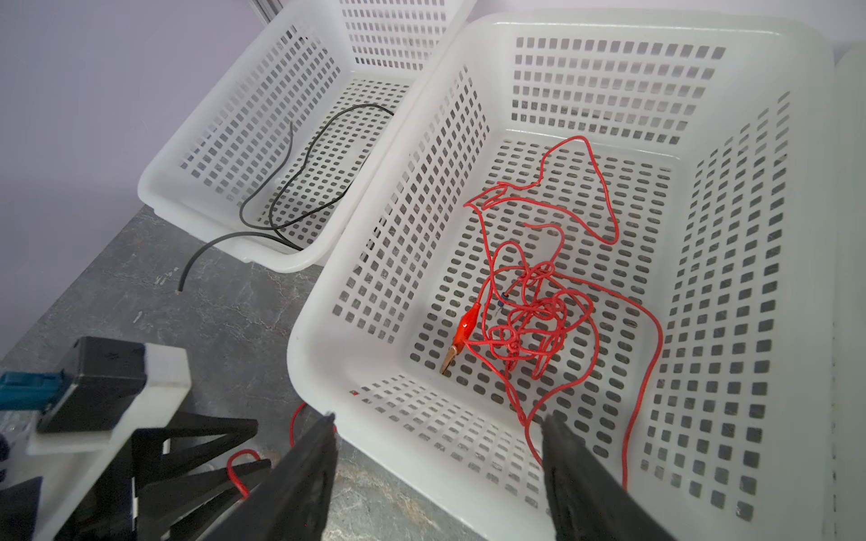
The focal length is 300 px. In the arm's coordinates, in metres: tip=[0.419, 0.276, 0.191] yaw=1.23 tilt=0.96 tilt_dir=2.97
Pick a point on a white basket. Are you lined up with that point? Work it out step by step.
White basket: at (696, 96)
Going straight down, the gripper lands at: (479, 427)
Gap right in the image ≈ 0.201 m
Gap up in the image ≈ 0.229 m
Image right, in the arm's axes = (cos(yaw), sin(yaw)) = (cos(1.23), sin(1.23)) = (0.334, 0.942)
Image up, in the arm's axes = (-sin(yaw), cos(yaw)) = (-0.942, 0.334)
Move = gap right × image right + gap up × image up = 0.201 × (0.334, 0.942) + 0.229 × (-0.942, 0.334) = (-0.149, 0.266) m
New position = tip + move = (0.419, 0.276) + (-0.149, 0.266) = (0.270, 0.542) m
Distance to move = √((-0.149)² + 0.266²) = 0.305 m
Lined up (within 0.02 m)? 0.305 ≥ 0.02, so no
